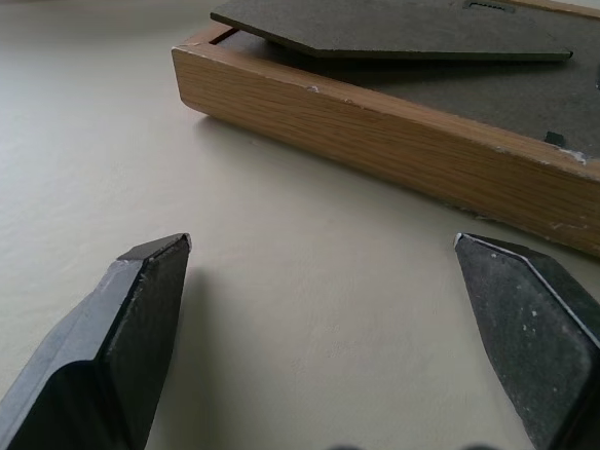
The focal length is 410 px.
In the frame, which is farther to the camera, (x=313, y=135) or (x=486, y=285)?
(x=313, y=135)

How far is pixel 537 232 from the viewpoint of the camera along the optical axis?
118 millimetres

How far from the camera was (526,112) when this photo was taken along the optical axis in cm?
12.5

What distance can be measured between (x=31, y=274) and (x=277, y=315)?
0.219 ft

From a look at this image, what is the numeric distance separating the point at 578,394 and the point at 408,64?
117 millimetres

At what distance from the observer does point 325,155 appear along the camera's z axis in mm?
138

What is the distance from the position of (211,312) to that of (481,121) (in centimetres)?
9.5

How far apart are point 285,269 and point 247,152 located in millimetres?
53

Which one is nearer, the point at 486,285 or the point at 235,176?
the point at 486,285

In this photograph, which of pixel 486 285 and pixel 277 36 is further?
pixel 277 36

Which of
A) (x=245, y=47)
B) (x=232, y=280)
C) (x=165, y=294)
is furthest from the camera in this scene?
(x=245, y=47)

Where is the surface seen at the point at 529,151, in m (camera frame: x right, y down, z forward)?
(0.059, -0.019, 0.105)

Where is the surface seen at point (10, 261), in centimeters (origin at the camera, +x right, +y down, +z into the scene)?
(-7.9, 1.0, 10.8)

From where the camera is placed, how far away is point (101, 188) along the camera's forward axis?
0.128 m

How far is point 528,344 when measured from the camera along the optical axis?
7.3 centimetres

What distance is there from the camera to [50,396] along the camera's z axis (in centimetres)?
5.6

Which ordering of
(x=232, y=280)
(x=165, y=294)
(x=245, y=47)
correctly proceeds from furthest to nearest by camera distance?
(x=245, y=47) → (x=232, y=280) → (x=165, y=294)

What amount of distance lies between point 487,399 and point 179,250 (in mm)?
77

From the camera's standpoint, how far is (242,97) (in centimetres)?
13.7

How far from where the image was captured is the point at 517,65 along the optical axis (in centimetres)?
14.5

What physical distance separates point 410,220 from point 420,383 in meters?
0.052

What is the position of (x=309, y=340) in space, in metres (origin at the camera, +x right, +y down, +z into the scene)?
(0.002, 0.028, 0.096)

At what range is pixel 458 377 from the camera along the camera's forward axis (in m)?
0.091
